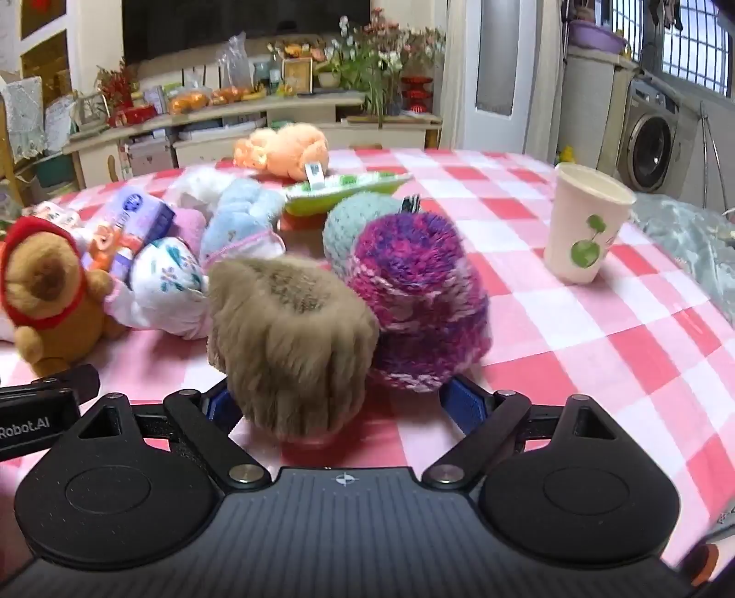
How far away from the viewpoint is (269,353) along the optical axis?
0.100 metres

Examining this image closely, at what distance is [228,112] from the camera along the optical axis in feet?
3.585

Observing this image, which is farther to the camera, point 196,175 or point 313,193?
point 196,175

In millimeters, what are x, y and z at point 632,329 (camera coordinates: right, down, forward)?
(198, 27, 177)

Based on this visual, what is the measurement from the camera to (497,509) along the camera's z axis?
0.044 meters

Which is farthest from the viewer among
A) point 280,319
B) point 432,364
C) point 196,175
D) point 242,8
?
point 242,8

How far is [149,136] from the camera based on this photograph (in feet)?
3.586

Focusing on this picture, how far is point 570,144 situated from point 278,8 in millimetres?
1510

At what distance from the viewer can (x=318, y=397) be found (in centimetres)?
10.4

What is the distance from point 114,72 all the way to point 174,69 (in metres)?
0.316

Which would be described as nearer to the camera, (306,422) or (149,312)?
(306,422)

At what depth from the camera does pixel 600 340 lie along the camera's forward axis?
6.73 inches

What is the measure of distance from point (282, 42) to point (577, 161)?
4.905ft

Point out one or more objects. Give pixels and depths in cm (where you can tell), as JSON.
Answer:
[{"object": "purple-pink knit hat", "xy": [422, 295]}, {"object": "tan furry hat", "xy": [289, 341], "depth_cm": 9.9}, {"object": "paper cup", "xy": [583, 226], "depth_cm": 17.9}, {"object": "pink checked table", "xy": [620, 350], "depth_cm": 16.4}]

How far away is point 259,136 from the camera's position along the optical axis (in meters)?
0.345

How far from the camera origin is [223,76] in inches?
43.95

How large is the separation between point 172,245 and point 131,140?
1.344 metres

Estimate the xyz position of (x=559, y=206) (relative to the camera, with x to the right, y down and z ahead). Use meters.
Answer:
(0.140, -0.056, 0.193)
